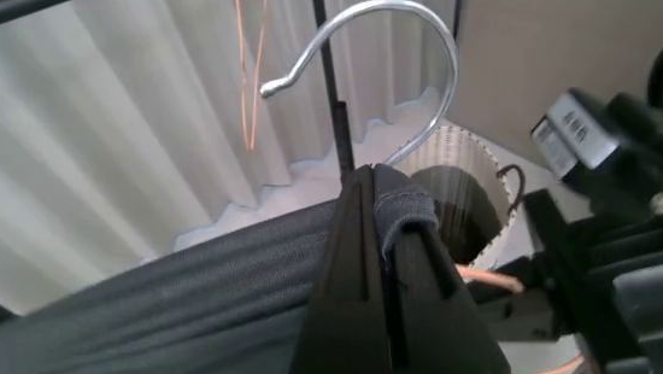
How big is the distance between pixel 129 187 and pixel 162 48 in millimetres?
484

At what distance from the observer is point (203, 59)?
4.038 feet

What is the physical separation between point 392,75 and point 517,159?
0.65 metres

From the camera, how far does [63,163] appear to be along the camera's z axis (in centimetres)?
115.8

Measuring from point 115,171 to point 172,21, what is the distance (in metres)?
0.51

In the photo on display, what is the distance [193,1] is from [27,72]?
0.46m

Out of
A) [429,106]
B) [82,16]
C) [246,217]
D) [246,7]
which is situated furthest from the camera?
[429,106]

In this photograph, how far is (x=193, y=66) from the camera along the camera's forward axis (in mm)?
1214

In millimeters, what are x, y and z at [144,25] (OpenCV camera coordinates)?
(-518, -446, 1094)

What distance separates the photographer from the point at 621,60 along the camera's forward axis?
3.974 ft

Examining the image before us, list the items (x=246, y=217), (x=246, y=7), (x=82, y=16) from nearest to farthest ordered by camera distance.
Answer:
1. (x=82, y=16)
2. (x=246, y=7)
3. (x=246, y=217)

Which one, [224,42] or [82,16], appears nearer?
[82,16]

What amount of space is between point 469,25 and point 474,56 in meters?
0.12

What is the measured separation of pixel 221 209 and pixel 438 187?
2.938ft

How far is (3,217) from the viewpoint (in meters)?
1.16

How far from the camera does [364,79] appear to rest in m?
1.69

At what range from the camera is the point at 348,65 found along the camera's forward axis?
61.58 inches

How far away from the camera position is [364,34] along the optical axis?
1543mm

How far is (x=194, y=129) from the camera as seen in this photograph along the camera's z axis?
1.37m

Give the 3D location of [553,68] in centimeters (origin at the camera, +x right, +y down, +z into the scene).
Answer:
(80.6, -43.0, 139.4)

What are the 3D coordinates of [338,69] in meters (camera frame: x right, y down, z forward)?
(0.028, -0.466, 1.560)

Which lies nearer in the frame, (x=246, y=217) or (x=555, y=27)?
(x=555, y=27)

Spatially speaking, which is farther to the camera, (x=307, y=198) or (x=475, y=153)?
(x=307, y=198)
